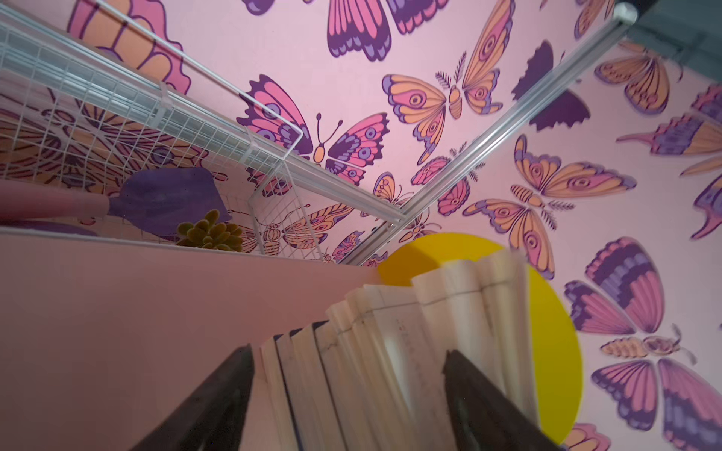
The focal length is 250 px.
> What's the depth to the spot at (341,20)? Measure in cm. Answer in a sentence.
I'd say 27.7cm.
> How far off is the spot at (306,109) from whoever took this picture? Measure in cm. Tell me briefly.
Maybe 33.4cm.
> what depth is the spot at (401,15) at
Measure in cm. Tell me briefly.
Close to 30.4cm.
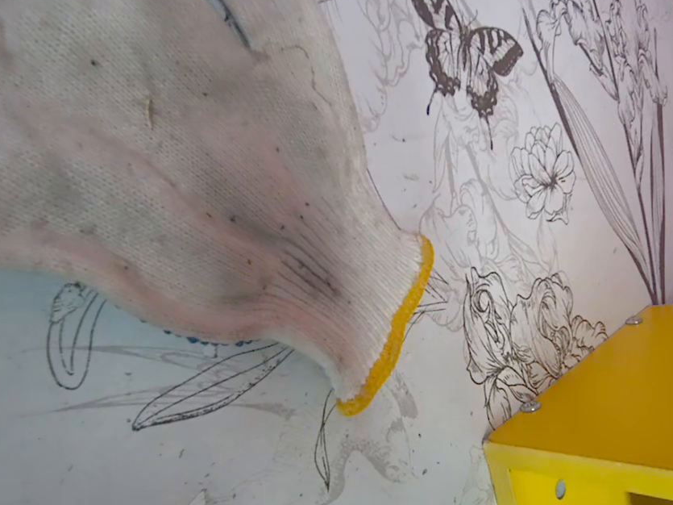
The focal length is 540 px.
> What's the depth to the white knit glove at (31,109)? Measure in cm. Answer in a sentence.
I'd say 15.7cm.
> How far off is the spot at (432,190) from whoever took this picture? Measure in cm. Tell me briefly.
Maybe 24.8cm.
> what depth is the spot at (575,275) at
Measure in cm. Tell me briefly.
Close to 30.9cm.
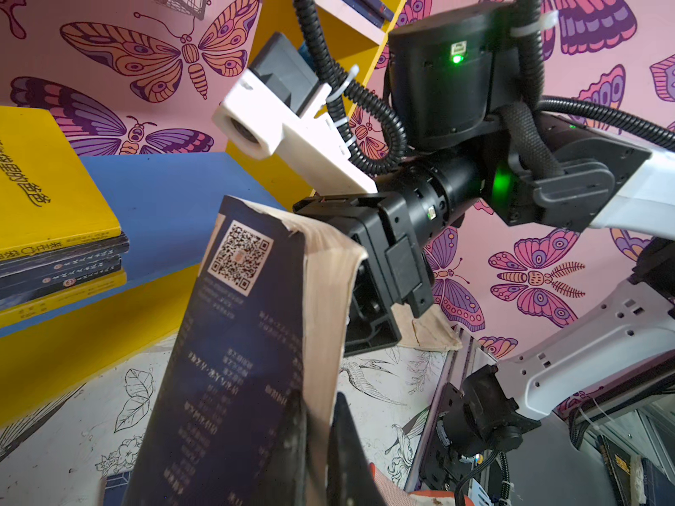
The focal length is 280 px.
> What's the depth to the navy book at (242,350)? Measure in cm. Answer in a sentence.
I'd say 9.7cm.
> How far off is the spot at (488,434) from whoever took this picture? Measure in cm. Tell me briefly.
Maybe 41.7cm.
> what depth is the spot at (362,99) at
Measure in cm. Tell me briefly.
Close to 15.3cm.
